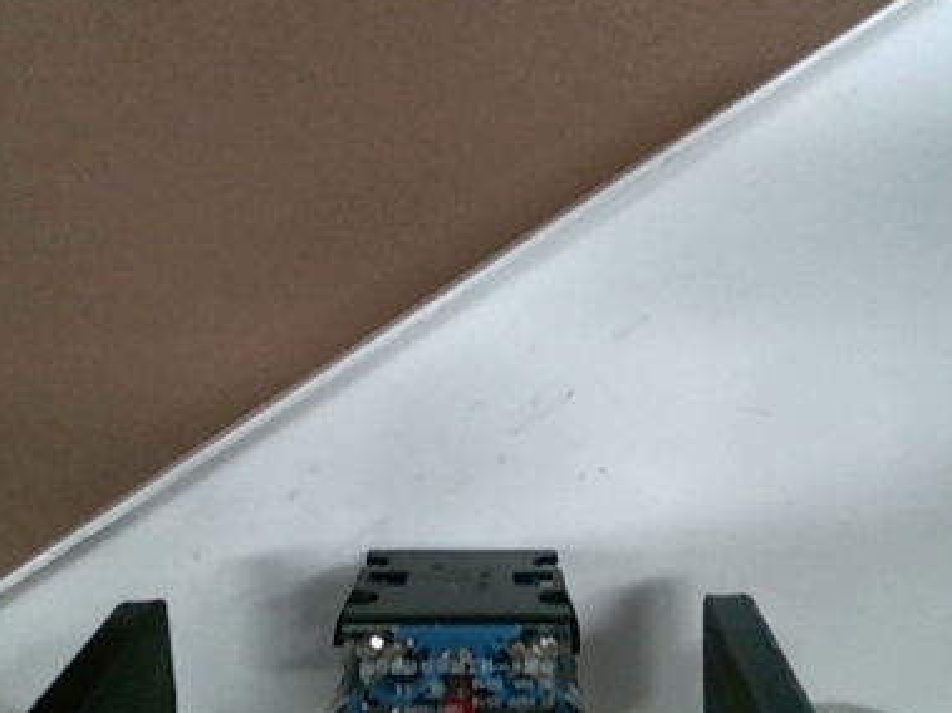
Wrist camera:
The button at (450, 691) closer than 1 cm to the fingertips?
No.

